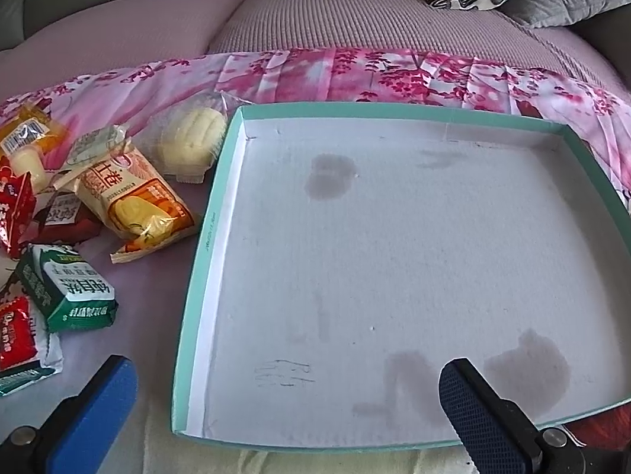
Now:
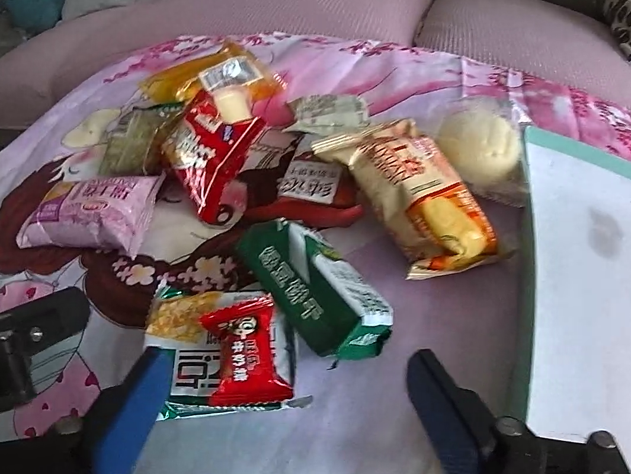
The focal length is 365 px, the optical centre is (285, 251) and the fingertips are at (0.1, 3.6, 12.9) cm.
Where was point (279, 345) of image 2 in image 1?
[39, 328]
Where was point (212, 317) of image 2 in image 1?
out of view
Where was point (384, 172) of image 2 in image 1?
[91, 191]
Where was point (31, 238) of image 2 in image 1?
out of view
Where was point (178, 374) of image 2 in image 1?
out of view
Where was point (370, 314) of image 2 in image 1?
[77, 293]
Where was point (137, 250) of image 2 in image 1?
out of view
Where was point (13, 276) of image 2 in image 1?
out of view
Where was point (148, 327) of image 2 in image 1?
out of view
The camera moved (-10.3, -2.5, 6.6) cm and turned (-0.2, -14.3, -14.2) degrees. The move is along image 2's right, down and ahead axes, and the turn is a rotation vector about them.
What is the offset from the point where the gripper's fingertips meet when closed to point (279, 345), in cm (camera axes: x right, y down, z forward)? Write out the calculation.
Same point in image 1: (39, 328)
Lens distortion: too large to triangulate
Estimated depth ≈ 13.8 cm
Right of the camera = (x - centre x) · depth / focal length = (279 - 285) · 13.8 / 365 = -0.2 cm
Down from the camera = (y - centre y) · depth / focal length = (345 - 251) · 13.8 / 365 = 3.6 cm
From the fingertips = (right, down, depth) - fingertips = (-0.2, 3.6, 13.8) - (0.1, 3.6, 12.9) = (-0.3, 0.0, 0.9) cm
If I closed now, would that point be between the fingertips? maybe
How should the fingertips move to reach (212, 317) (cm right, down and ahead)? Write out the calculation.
Same point in image 1: out of view, so can't triangulate
Estimated depth ≈ 13.5 cm
Right of the camera = (x - centre x) · depth / focal length = (212 - 285) · 13.5 / 365 = -2.7 cm
Down from the camera = (y - centre y) · depth / focal length = (317 - 251) · 13.5 / 365 = 2.4 cm
From the fingertips = (right, down, depth) - fingertips = (-2.7, 2.4, 13.5) - (0.1, 3.6, 12.9) = (-2.8, -1.2, 0.6) cm
If I closed now, would that point be between the fingertips? maybe
